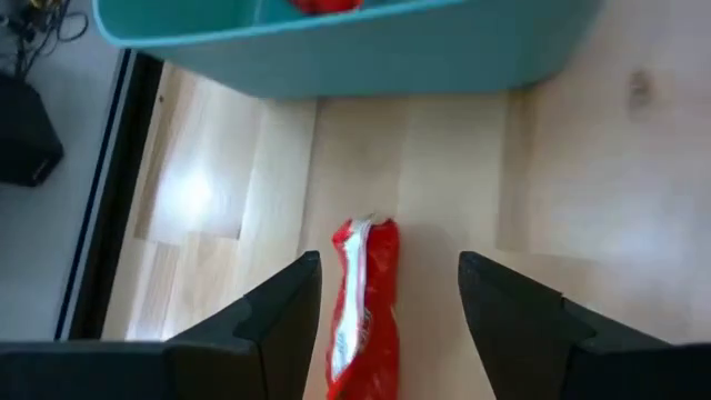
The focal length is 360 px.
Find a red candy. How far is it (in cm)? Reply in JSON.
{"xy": [361, 306], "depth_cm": 13.7}
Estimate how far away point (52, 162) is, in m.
1.81
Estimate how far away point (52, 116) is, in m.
1.89
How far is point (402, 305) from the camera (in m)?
0.16
